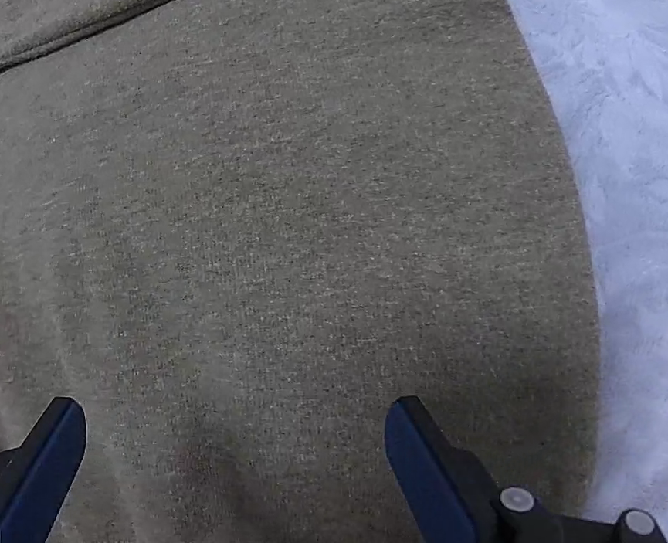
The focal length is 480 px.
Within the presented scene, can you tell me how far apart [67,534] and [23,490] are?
0.151 m

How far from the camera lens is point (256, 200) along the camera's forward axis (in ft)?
0.549

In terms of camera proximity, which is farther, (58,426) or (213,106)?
(213,106)

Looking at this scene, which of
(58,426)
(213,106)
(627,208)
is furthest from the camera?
(213,106)

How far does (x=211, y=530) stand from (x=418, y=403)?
0.105 meters

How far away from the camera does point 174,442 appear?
0.162m

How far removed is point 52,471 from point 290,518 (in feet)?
0.320

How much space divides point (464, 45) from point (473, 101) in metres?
0.025

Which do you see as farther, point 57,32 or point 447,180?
point 57,32

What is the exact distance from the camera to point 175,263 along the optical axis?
170 millimetres

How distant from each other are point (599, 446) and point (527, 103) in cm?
12.0

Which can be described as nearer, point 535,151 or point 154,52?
point 535,151

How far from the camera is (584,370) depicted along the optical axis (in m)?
0.140

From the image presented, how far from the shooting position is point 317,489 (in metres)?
0.152

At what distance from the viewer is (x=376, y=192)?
160mm

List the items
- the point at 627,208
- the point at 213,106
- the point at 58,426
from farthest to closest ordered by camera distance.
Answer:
the point at 213,106 → the point at 627,208 → the point at 58,426

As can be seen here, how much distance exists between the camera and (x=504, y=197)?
15.2cm

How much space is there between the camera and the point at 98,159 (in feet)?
0.596

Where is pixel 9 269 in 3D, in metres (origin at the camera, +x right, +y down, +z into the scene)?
(-0.149, -0.002, 0.184)

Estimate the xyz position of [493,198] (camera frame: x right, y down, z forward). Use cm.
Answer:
(5.4, -2.4, 15.3)

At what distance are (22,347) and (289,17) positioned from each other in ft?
0.608

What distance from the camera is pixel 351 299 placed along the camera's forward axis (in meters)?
0.158

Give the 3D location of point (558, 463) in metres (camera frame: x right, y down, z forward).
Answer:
(0.079, 0.062, 0.139)
